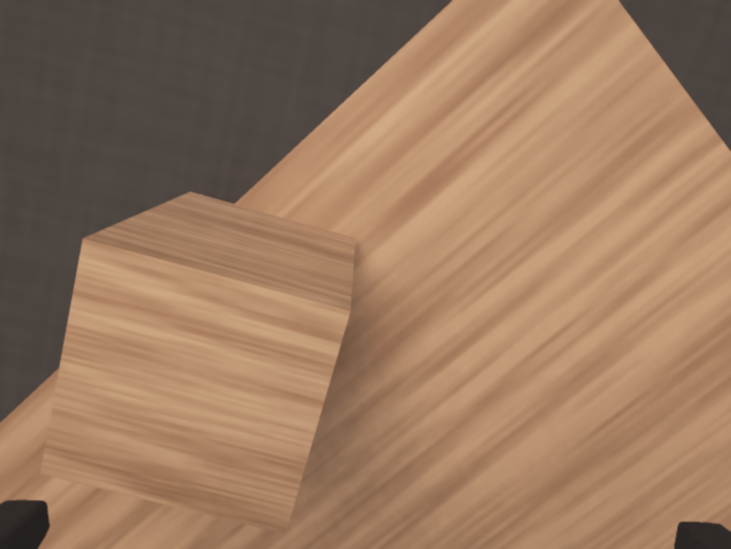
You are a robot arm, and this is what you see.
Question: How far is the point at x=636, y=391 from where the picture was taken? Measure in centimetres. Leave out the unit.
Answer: 19.7

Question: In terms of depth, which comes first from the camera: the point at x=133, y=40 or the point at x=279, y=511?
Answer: point at x=279, y=511

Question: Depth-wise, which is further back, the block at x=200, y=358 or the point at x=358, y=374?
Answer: point at x=358, y=374

